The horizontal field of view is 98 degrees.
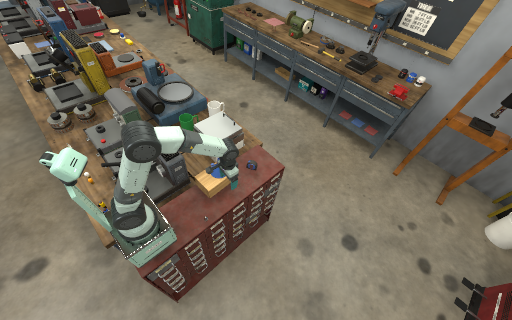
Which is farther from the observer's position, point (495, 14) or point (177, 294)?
point (495, 14)

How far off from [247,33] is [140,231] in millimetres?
3418

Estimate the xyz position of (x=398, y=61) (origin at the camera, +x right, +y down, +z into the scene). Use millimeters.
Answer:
(1736, -1200, 2729)

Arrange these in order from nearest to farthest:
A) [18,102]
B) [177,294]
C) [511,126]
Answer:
[177,294]
[511,126]
[18,102]

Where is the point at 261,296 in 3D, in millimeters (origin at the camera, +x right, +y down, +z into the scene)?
(46, 1147, 1882)

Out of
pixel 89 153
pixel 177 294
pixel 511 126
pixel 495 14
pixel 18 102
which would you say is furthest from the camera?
pixel 18 102

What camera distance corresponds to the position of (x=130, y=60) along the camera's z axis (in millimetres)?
2224

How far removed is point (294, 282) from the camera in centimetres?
197.0

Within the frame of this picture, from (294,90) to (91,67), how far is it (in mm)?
2558

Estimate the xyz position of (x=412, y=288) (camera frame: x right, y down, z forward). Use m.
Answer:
(1.413, 1.160, 2.022)

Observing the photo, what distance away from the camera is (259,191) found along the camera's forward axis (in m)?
1.501

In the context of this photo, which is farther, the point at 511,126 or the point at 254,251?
the point at 511,126

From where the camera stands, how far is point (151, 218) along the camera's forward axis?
37.86 inches

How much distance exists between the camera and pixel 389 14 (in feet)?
7.102

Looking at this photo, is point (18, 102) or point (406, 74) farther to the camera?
point (18, 102)

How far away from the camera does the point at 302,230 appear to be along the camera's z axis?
2276 mm

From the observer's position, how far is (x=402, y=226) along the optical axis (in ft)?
7.874

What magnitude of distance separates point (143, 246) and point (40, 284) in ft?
5.421

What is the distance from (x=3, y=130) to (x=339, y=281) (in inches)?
164.72

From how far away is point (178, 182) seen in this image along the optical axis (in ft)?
4.519

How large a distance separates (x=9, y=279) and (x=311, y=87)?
150.66 inches

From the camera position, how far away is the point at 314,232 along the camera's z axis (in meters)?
2.274

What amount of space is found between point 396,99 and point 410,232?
140.9cm
